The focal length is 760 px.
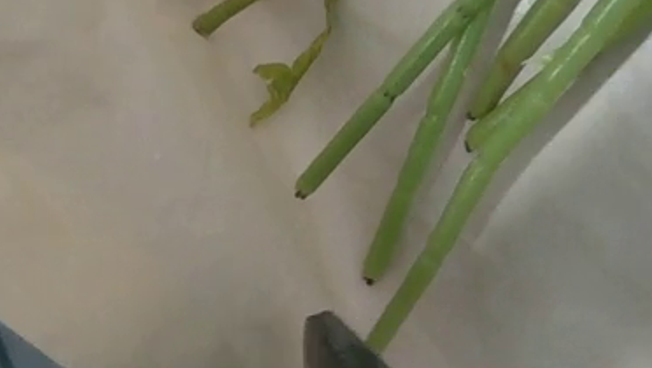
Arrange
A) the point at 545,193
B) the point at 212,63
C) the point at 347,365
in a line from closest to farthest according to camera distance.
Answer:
the point at 347,365 < the point at 545,193 < the point at 212,63

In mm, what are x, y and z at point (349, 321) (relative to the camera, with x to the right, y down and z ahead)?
(5, 34, 186)

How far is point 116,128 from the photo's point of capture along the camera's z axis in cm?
13.6

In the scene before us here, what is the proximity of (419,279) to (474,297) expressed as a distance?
12mm

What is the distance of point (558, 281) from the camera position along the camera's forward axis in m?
0.16

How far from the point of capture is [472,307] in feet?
0.55

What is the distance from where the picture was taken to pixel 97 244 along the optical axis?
12.6 centimetres

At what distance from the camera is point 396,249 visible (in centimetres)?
17.8

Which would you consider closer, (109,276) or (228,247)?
(109,276)

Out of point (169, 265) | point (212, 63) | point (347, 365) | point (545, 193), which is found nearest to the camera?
point (347, 365)

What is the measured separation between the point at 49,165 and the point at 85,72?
0.02m

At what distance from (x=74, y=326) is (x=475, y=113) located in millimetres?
95

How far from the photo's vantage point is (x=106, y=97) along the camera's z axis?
0.14 meters

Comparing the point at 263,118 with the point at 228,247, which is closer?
the point at 228,247

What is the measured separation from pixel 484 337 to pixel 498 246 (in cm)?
2.0

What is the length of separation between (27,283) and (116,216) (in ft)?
0.08

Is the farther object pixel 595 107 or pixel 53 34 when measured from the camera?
pixel 595 107

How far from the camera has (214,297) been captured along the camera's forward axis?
0.469ft

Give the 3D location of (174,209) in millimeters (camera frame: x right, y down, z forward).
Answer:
(-29, 5, 141)

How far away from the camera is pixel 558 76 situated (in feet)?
0.51

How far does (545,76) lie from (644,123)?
0.02 meters

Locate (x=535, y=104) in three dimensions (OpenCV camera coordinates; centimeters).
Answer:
(4.1, -1.6, 15.8)

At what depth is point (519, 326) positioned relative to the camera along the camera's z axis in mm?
163
